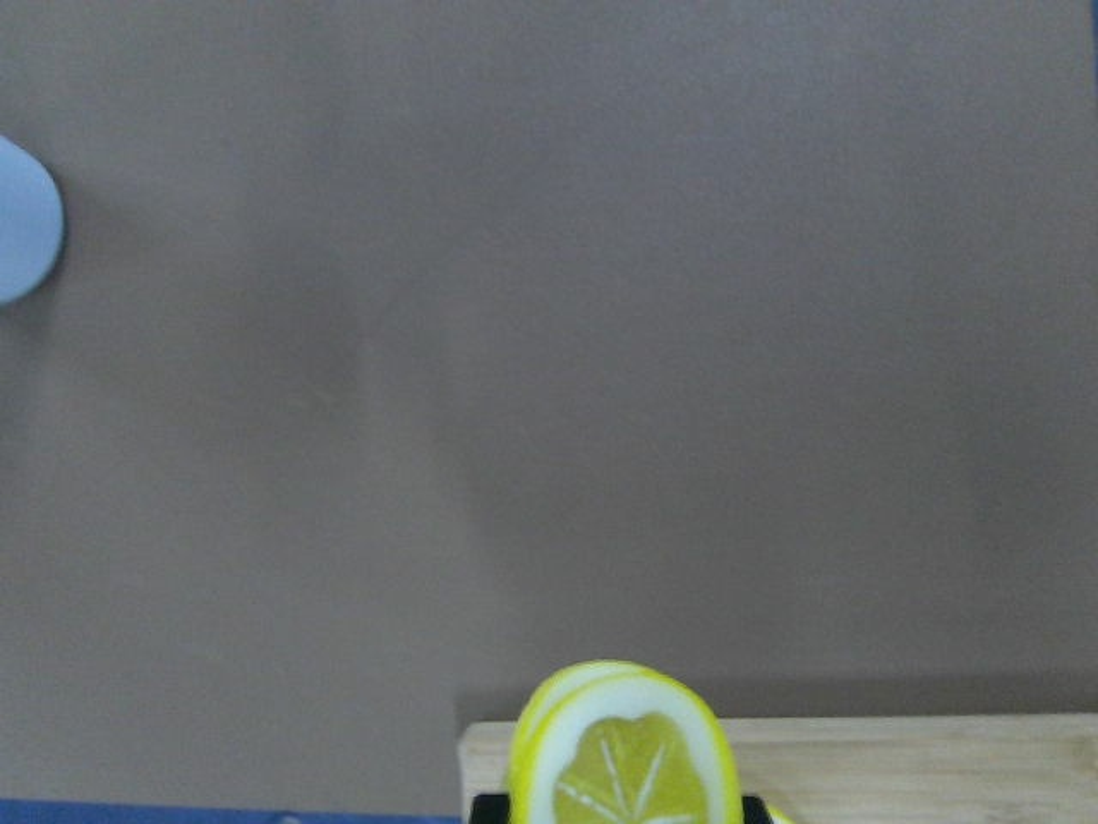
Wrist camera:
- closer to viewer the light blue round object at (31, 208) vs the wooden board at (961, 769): The wooden board
